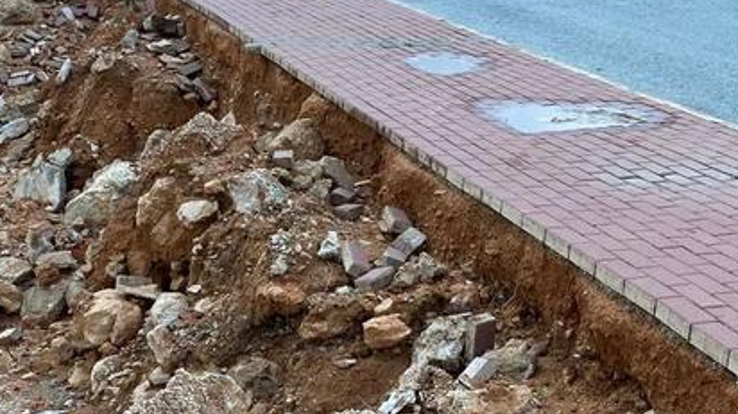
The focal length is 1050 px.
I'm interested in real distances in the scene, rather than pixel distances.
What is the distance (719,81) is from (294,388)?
4563 millimetres

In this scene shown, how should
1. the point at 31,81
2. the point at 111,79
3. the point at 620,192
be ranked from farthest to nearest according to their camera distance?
the point at 31,81 > the point at 111,79 > the point at 620,192

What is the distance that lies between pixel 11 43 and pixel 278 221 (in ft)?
23.8

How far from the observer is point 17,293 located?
678 cm

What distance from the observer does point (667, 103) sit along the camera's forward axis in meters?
7.01

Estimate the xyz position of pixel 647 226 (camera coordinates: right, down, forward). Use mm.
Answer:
(1277, 90, 4801)

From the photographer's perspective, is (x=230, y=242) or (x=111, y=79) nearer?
(x=230, y=242)

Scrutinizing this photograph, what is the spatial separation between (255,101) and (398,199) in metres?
2.68

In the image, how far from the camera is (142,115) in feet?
29.0

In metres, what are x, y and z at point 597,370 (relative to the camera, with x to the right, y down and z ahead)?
(0.91, 0.65, 4.19)

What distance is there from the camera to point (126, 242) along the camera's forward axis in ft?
22.0

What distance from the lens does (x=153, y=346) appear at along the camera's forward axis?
540cm

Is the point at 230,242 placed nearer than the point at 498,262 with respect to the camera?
No

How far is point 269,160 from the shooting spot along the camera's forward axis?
654 centimetres

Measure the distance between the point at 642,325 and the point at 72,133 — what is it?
251 inches

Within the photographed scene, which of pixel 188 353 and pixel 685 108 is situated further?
pixel 685 108

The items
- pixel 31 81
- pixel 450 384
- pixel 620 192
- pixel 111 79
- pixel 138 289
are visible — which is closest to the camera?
pixel 450 384

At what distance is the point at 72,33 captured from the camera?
12.0m

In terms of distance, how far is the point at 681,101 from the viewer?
7.22m

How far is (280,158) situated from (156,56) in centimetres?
363

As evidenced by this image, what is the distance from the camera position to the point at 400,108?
670 cm

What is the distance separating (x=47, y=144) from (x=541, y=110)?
4.81 m

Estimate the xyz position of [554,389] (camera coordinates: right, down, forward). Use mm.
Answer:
(740, 728, 4195)
